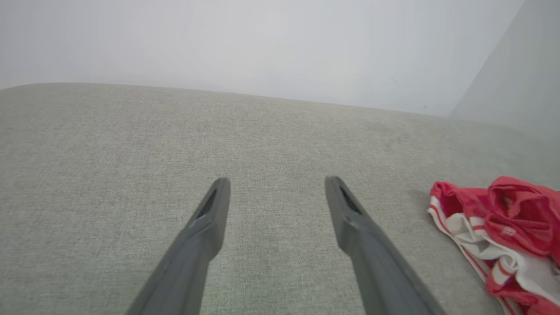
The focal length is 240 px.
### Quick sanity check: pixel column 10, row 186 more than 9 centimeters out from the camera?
Yes.

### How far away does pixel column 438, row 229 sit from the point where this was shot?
22.4 centimeters.

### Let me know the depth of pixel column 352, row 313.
16.2 centimeters.

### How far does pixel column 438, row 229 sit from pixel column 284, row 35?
44.7 centimeters.

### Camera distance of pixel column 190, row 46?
47.3 centimeters.

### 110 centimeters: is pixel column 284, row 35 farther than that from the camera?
No.

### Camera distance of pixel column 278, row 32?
49.1 centimeters.

